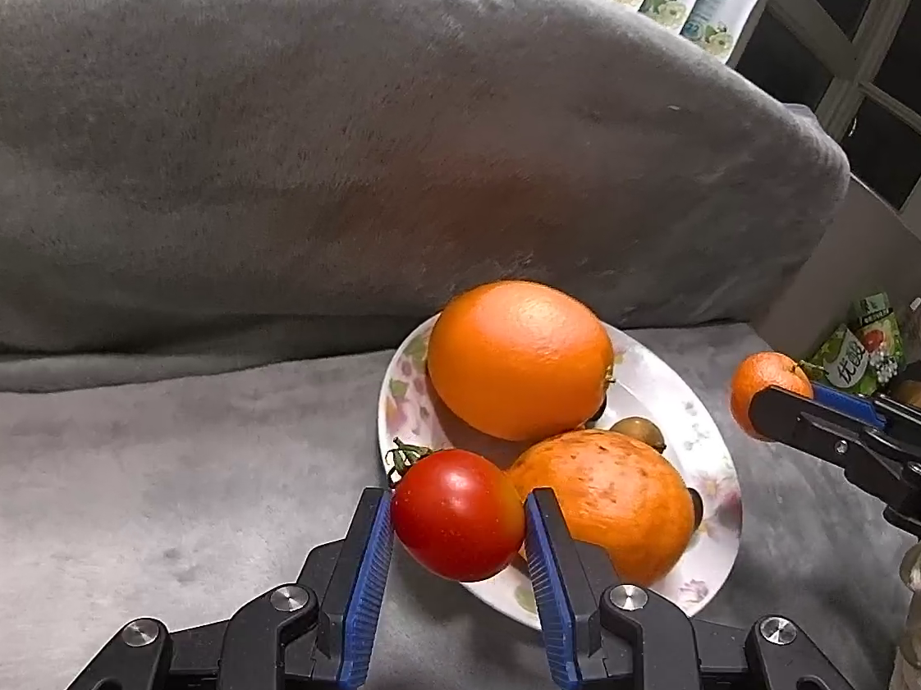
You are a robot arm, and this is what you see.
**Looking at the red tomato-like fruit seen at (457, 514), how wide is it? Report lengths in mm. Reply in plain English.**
A grasp on the red tomato-like fruit seen at (457, 514) requires a jaw opening of about 32 mm.

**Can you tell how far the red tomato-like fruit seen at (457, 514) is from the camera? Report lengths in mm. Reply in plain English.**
In this image, the depth of the red tomato-like fruit seen at (457, 514) is roughly 109 mm.

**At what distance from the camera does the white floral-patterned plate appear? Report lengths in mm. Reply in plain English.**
The image puts the white floral-patterned plate at a depth of 268 mm.

